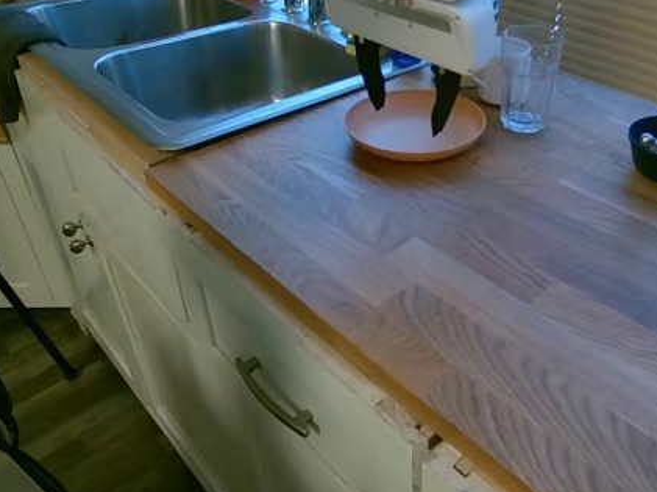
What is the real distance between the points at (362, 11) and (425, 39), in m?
0.082
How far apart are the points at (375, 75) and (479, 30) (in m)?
0.167
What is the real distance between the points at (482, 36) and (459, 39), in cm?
2.3
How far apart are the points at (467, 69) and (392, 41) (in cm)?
9.3
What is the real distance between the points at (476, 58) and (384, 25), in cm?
11.3
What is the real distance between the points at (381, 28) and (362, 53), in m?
0.058
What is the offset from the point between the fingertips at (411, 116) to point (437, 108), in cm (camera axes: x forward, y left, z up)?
-5.2, -2.9, 0.3
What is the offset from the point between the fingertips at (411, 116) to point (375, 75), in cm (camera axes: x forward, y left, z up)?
-1.6, 4.0, 4.4
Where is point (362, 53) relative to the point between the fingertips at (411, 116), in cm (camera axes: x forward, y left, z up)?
-2.3, 5.4, 6.7
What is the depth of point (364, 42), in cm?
67.4
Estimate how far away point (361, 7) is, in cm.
63.7
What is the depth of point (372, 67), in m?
0.688
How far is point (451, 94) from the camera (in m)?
0.651
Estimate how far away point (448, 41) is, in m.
0.587
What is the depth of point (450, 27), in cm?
58.0
